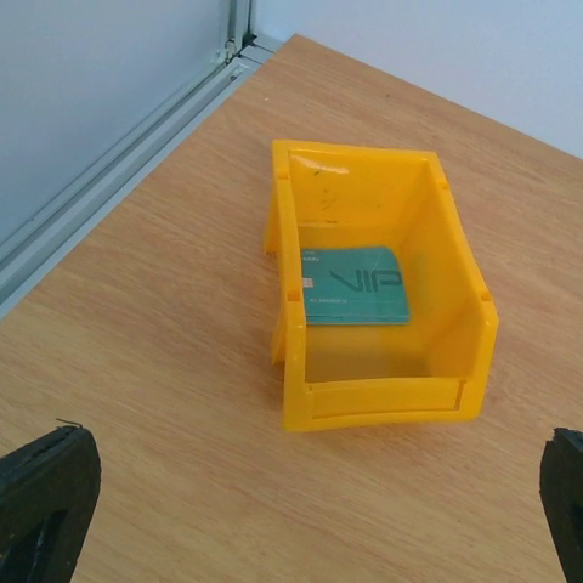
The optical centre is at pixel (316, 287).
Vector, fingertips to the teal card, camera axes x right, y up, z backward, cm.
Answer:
(2.7, 3.5, -25.7)
